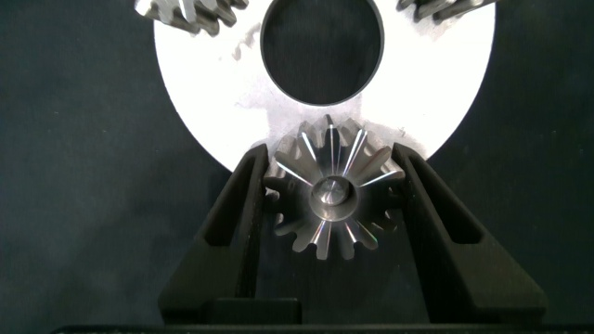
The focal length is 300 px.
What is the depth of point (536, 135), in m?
0.136
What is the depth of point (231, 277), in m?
0.069
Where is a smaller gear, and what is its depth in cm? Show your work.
Position in the image: (335, 175)
Opposite edges: (266, 175), (398, 201)
Apparent span = √((398 - 266)² + (201 - 175)²) = 135 px
Actual span ≈ 4.7 cm
Distance from the camera = focal length × actual span / apparent span = 300 × 4.7 / 135 = 10.4 cm
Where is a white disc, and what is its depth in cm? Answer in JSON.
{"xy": [411, 105], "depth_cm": 12.6}
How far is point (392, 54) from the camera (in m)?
0.121
